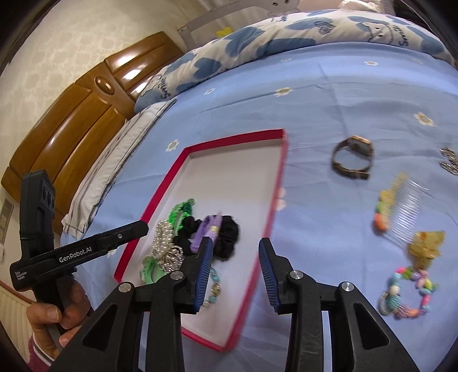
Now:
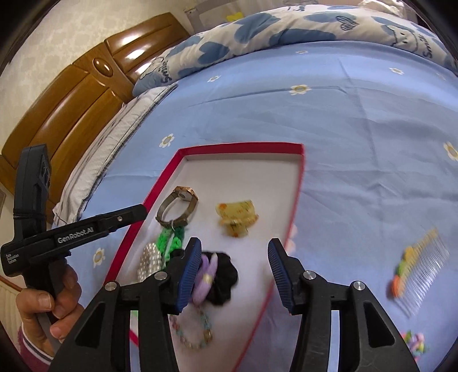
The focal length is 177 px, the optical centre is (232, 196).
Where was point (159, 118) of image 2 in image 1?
[162, 129]
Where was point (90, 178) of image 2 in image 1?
[100, 185]
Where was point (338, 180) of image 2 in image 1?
[316, 153]
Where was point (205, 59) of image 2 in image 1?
[200, 74]
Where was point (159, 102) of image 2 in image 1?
[160, 115]
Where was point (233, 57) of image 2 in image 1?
[225, 70]
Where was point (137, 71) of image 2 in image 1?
[137, 89]
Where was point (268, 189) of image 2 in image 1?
[259, 167]
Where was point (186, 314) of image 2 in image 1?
hidden
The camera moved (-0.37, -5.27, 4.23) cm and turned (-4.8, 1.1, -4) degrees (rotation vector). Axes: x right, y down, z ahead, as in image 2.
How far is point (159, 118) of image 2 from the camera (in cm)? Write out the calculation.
Match in image 1: (162, 129)
Lens distortion: too large to triangulate
Estimated depth ≈ 50.6 cm
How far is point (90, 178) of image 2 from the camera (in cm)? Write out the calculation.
Match in image 1: (100, 185)
Lens distortion: too large to triangulate
Estimated depth ≈ 44.9 cm
